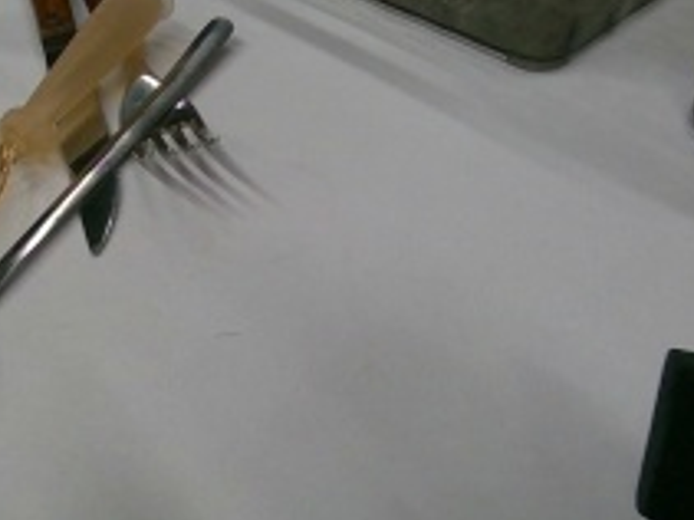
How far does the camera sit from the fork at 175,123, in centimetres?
21.5 centimetres
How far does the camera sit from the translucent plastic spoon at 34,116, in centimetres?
20.1 centimetres
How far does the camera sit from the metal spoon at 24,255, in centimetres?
17.9 centimetres
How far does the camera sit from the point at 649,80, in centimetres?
22.4 centimetres
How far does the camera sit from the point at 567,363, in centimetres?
15.6 centimetres
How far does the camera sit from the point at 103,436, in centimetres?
14.3 centimetres
